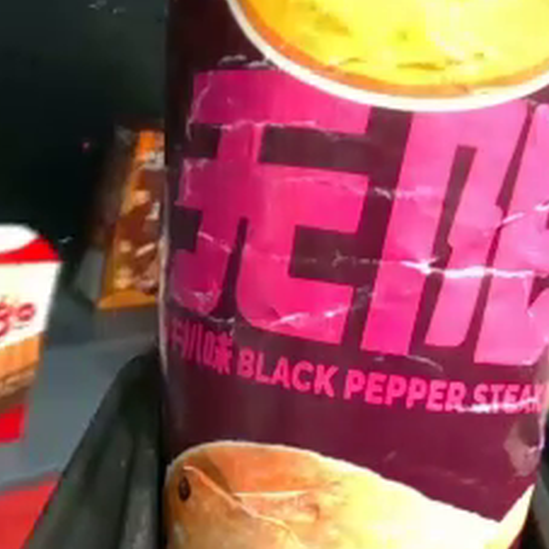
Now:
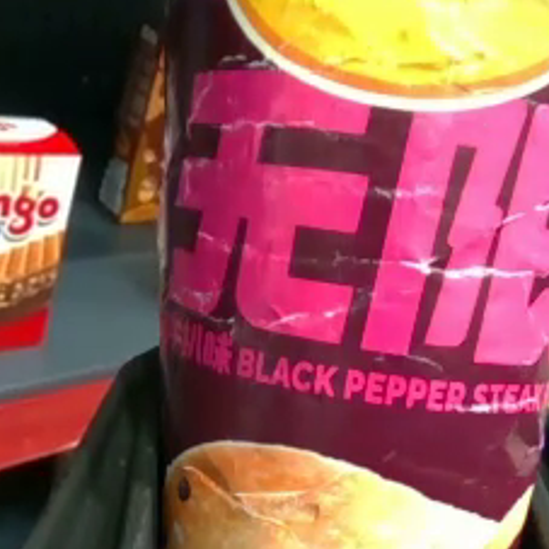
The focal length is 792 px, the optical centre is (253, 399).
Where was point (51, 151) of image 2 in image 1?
[29, 259]
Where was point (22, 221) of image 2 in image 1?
[1, 326]
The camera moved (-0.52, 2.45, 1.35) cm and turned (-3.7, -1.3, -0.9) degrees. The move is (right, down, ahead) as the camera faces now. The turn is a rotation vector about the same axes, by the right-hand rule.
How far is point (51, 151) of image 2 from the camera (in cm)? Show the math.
In image 1: (29, 259)
Lens distortion: small
With the camera's turn undone = (29, 259) rotated by (3.7, 1.3, 0.9) degrees = (48, 203)
Parallax in y = 203 − 151 = 52 px
Pixels from centre = 203 − 399 = -196 px
Depth = (focal length × move down − pixels from centre × move ahead) / parallax = (792 × 2.45 − (-196) × 1.35) / 52 = (1940.4 − (-264.6)) / 52 = 2205 / 52 = 42.4 cm
